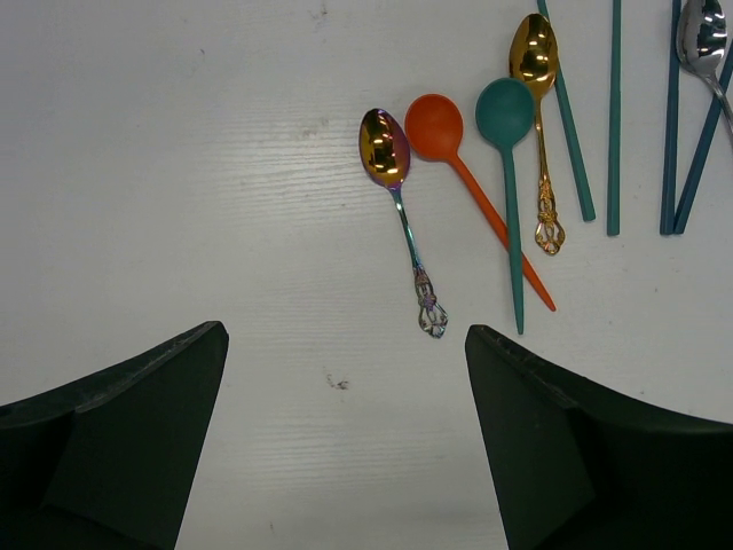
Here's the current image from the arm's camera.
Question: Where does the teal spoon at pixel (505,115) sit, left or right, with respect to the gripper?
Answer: Right, I think.

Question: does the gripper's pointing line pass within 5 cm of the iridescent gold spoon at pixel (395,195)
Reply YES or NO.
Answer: NO.

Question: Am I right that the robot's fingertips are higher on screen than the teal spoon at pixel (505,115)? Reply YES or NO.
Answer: NO.

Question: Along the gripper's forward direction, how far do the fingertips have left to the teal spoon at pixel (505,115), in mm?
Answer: The teal spoon at pixel (505,115) is 203 mm ahead.

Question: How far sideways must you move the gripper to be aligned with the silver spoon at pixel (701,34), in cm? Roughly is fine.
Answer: Something like 23 cm to the right.

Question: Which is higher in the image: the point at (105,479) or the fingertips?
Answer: In the image, the fingertips appear higher than the point at (105,479).

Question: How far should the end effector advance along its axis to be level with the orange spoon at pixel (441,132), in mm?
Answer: Estimated 193 mm.

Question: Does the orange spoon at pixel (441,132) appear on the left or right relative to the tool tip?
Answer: Right, as far as I can tell.

